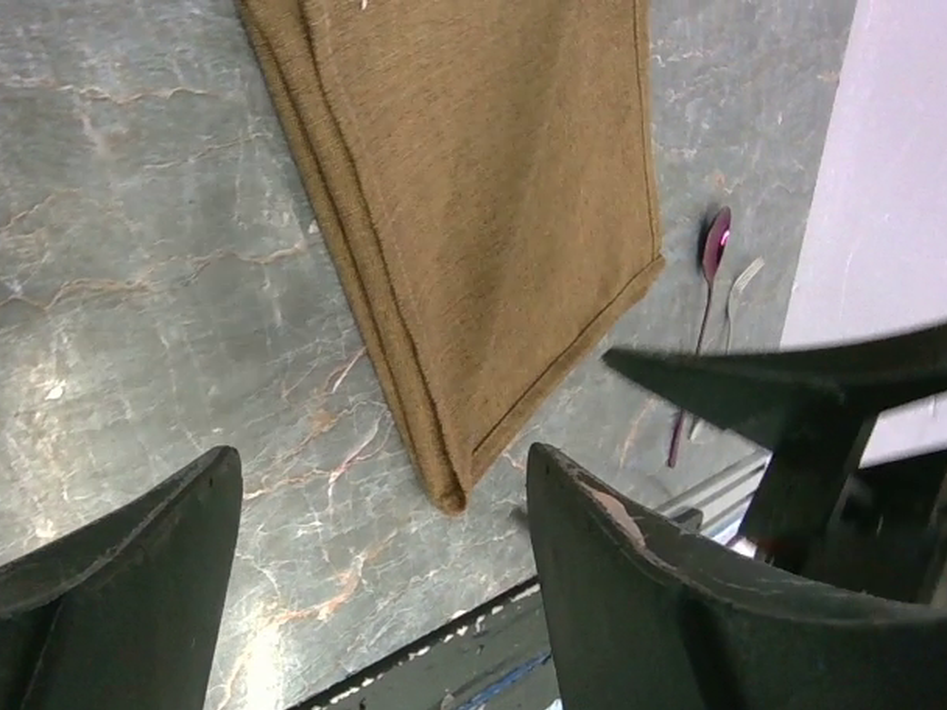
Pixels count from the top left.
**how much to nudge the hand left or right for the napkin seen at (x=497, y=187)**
Right 2.1 inches.

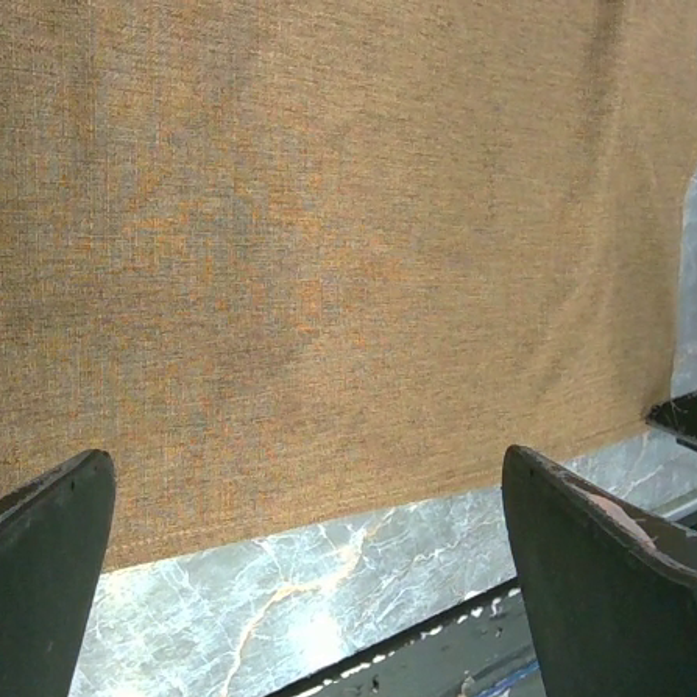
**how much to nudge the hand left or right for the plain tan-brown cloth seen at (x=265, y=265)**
Left 0.6 inches.

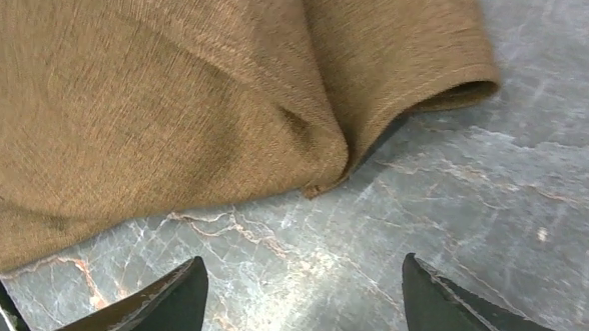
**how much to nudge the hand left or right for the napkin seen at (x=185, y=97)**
Left 2.2 inches.

